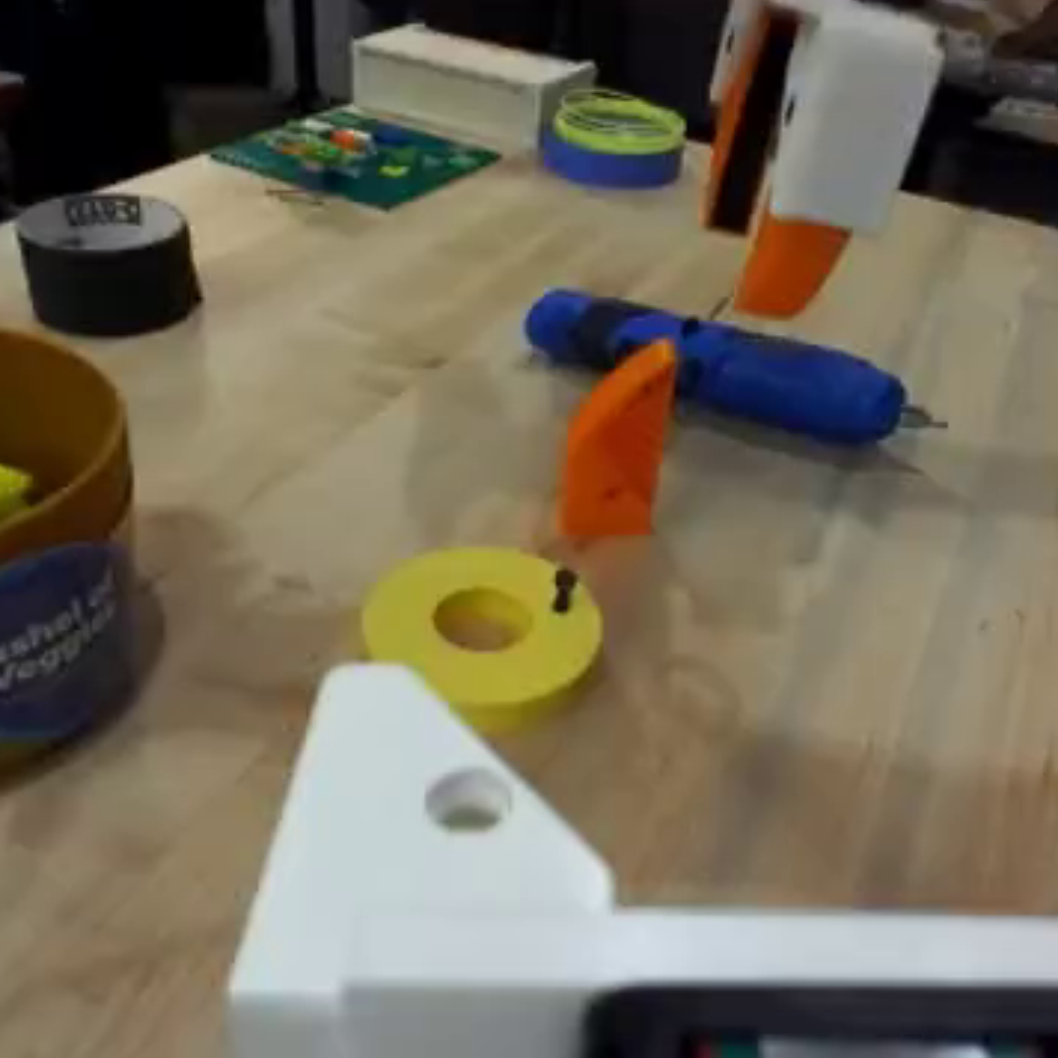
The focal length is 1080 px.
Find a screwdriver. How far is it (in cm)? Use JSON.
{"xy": [783, 384], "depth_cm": 54.7}
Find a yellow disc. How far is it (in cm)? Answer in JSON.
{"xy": [468, 622], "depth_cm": 41.6}
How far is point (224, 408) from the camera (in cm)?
52.8
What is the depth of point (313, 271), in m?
0.668
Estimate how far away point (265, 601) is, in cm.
41.9
